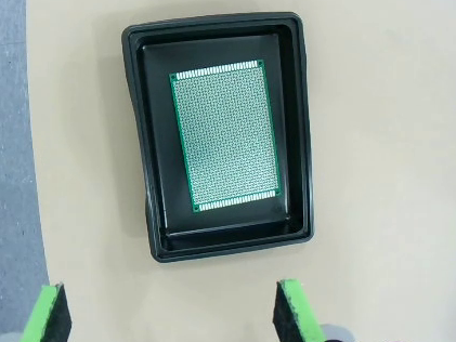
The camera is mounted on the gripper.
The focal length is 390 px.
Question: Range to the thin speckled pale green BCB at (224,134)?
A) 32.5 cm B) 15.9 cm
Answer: A

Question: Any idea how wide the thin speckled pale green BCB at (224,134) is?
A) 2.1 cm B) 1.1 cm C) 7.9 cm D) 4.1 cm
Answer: C

